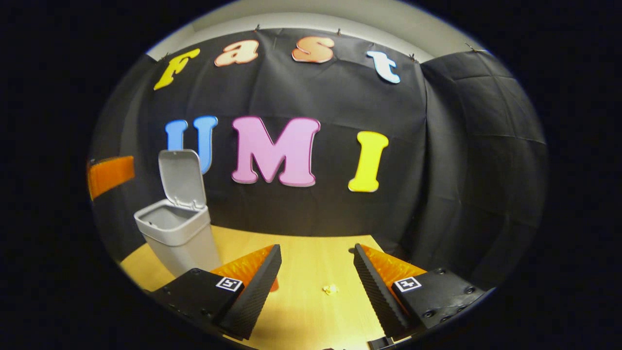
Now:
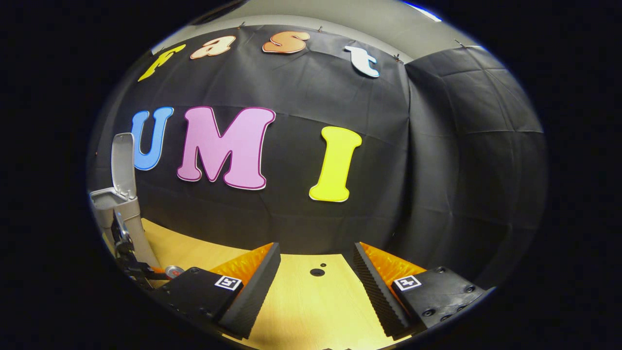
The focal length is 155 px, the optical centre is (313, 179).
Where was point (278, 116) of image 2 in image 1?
[322, 125]
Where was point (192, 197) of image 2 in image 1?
[245, 196]
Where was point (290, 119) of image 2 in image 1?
[331, 127]
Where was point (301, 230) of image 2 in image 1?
[341, 215]
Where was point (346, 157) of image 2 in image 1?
[377, 156]
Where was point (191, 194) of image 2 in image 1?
[244, 193]
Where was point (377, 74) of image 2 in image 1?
[398, 79]
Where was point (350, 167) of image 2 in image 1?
[379, 164]
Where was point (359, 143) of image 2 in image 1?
[387, 143]
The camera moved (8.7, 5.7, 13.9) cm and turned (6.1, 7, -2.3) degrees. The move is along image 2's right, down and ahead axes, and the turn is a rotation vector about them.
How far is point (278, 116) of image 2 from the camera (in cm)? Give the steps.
In image 1: (322, 125)
Lens distortion: too large to triangulate
Depth by eye ≈ 48.0 cm
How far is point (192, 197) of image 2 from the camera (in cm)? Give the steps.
In image 1: (245, 196)
Lens distortion: too large to triangulate
Depth by eye ≈ 44.2 cm
